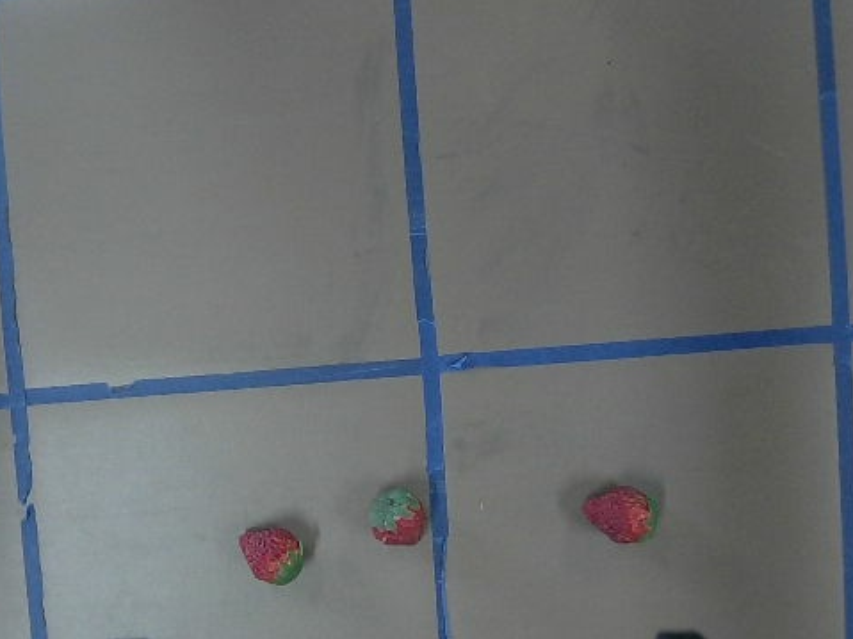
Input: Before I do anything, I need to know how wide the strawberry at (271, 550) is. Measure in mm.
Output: approximately 30 millimetres
